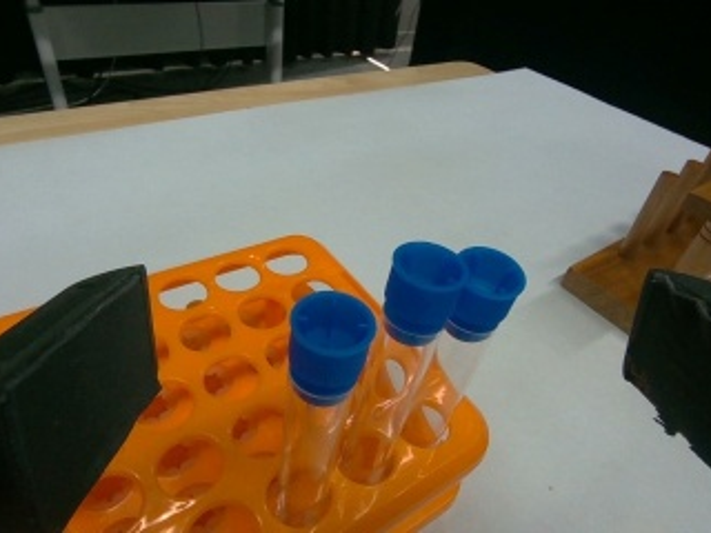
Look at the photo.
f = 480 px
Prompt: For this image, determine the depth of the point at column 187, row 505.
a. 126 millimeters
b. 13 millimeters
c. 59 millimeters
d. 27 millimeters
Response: a

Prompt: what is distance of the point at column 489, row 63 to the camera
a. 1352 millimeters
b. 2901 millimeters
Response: a

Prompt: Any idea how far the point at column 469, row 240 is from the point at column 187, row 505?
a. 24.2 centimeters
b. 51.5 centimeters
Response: a

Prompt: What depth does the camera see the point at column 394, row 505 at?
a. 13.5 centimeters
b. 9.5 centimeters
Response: a

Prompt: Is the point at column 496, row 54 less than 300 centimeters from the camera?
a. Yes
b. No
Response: a

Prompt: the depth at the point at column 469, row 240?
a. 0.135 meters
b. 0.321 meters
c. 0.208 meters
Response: b

